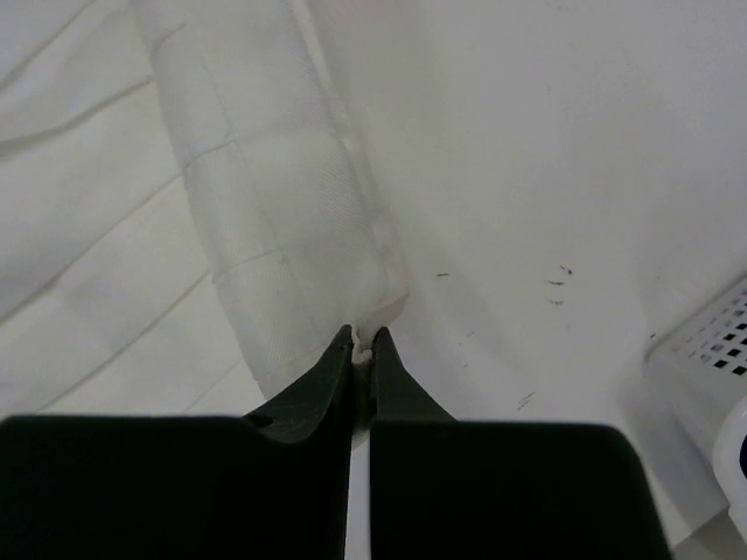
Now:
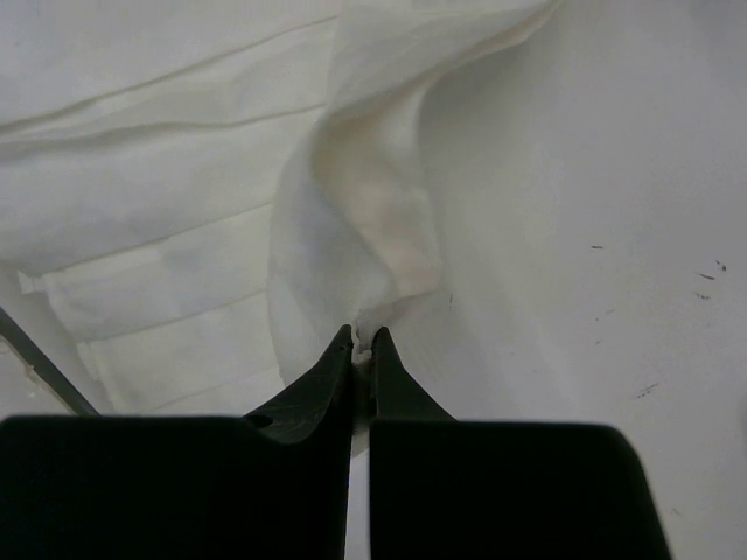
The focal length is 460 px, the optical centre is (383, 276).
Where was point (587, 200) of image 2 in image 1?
[421, 230]
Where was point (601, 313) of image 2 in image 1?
[462, 336]
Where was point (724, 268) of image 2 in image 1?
[570, 272]
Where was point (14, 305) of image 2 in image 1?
out of view
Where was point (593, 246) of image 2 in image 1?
[438, 274]
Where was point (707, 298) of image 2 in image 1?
[561, 302]
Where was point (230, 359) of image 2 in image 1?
hidden
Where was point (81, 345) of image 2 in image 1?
out of view
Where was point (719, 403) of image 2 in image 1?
[595, 397]
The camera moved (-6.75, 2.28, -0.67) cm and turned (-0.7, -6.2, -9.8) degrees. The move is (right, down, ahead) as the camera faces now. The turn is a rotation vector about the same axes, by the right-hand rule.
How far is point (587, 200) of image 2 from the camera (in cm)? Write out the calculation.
In image 1: (421, 230)
Lens distortion: small
Without the rotation = (421, 230) rotated by (0.7, 6.2, 9.8) degrees = (480, 235)
Parallax in x = 480 − 587 = -107 px
Pixels from centre = 480 − 383 = 97 px
Depth = (focal length × move right − pixels from centre × move ahead) / parallax = (460 × (-6.75) − 97 × (-0.67)) / (-107) = (-3105 − (-64.99)) / (-107) = -3040.01 / (-107) = 28.4 cm
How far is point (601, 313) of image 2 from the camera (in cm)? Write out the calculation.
In image 1: (462, 336)
Lens distortion: small
Without the rotation = (462, 336) rotated by (0.7, 6.2, 9.8) degrees = (503, 349)
Parallax in x = 503 − 601 = -98 px
Pixels from centre = 503 − 383 = 120 px
Depth = (focal length × move right − pixels from centre × move ahead) / parallax = (460 × (-6.75) − 120 × (-0.67)) / (-98) = (-3105 − (-80.4)) / (-98) = -3024.6 / (-98) = 30.9 cm
